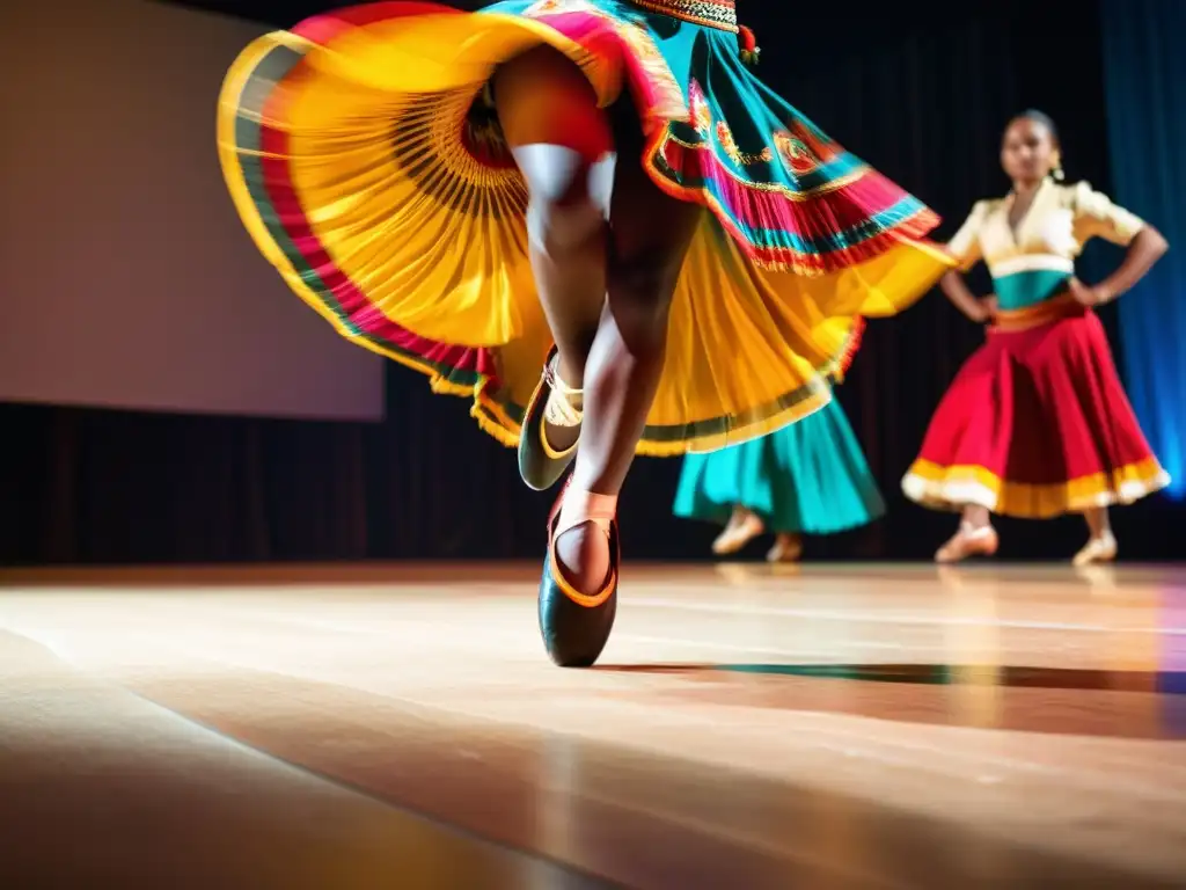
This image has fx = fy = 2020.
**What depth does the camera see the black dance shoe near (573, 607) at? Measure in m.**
About 2.869 meters

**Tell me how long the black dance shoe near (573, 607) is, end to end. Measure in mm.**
About 254 millimeters

